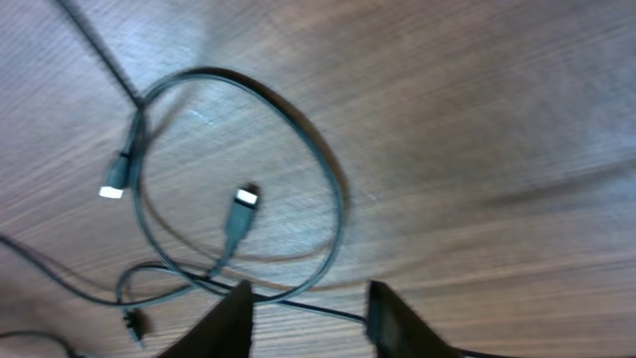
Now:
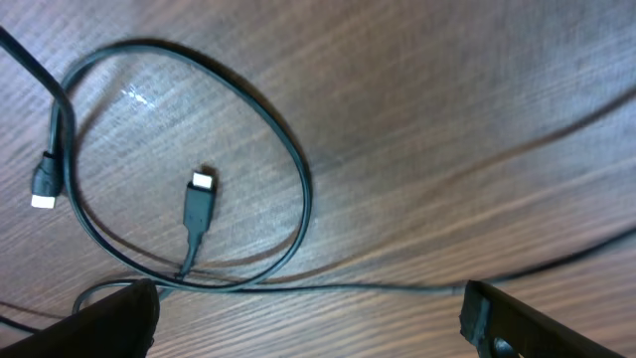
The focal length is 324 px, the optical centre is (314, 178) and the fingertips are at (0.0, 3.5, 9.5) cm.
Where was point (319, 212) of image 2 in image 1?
[346, 241]
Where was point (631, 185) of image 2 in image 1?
out of view
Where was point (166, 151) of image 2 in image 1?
[220, 166]
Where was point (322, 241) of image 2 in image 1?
[345, 266]
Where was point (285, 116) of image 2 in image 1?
[333, 154]
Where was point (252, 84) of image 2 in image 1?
[310, 122]
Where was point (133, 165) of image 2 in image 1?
[189, 173]
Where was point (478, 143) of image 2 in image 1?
[508, 207]
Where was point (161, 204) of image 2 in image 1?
[207, 209]
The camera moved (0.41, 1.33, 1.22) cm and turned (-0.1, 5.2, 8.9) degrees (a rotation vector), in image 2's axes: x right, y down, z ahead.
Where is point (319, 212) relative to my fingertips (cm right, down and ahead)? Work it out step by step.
In image 1: (346, 241)
Lens distortion: small
Corrected for the turn = (346, 241) rotated by (0.1, -5.2, -8.9) degrees = (326, 237)
Parallax in y = 237 − 212 = 25 px
Pixels from centre = 237 − 178 = 59 px
Depth = (focal length × move down − pixels from centre × move ahead) / parallax = (324 × 1.33 − 59 × 1.22) / 25 = (430.92 − 71.98) / 25 = 358.94 / 25 = 14.4 cm
Right of the camera = (x − centre x) × depth / focal length = (319 − 314) × 14.4 / 324 = 0.2 cm
Down from the camera = (y − centre y) × depth / focal length = (212 − 178) × 14.4 / 324 = 1.5 cm
From the fingertips = (right, down, depth) − fingertips = (0.2, 1.5, 14.4) − (0.0, 3.5, 9.5) = (0.2, -2.0, 4.9) cm
Would the fingertips close on that exact spot? no
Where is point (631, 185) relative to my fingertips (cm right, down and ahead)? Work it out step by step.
In image 1: out of view, so can't triangulate
Estimated depth ≈ 12.6 cm
Right of the camera ≈ 12.5 cm
Down from the camera ≈ 0.3 cm
From the fingertips = (right, down, depth) − fingertips = (12.5, 0.3, 12.6) − (0.0, 3.5, 9.5) = (12.5, -3.2, 3.1) cm
Would the fingertips close on that exact spot? no
